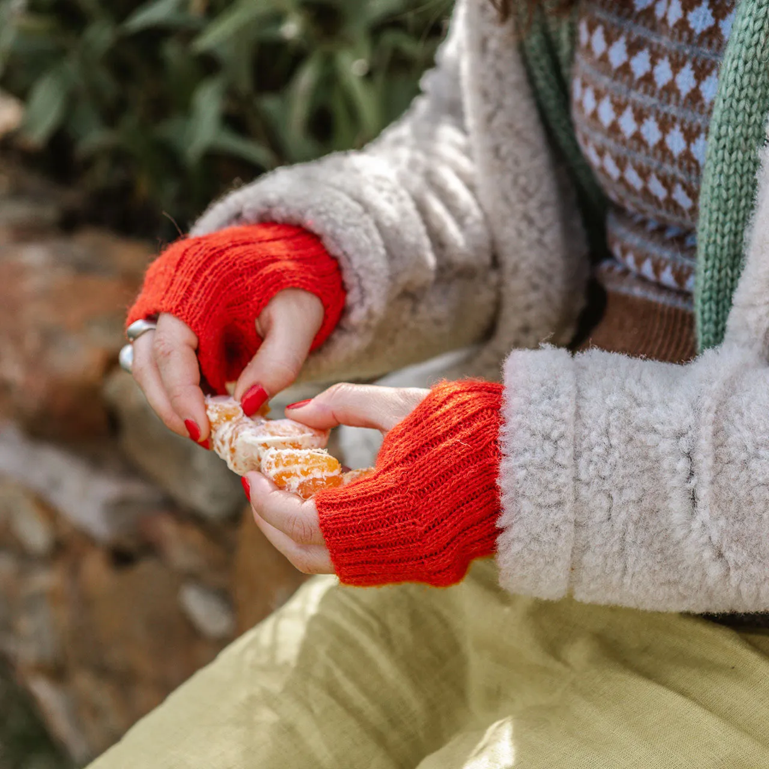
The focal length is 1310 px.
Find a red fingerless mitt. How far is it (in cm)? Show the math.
Location: (238, 288)
Edge pixels: (127, 321), (336, 262)
Apparent span = sqrt((336 - 127)^2 + (321 - 262)^2) = 217 px
Physical span: about 9.3 cm
Depth = focal length * physical span / apparent span = 1310 * 9.3 / 217 = 56.1 cm
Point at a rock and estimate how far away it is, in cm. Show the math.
Location: (172, 455)
Edge pixels: (106, 384), (231, 515)
Apparent span = sqrt((231 - 106)^2 + (515 - 384)^2) = 181 px
Physical span: about 14.0 cm
Depth = focal length * physical span / apparent span = 1310 * 14.0 / 181 = 101.3 cm
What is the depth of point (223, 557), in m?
0.995
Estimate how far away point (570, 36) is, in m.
0.600
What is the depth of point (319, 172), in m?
0.601
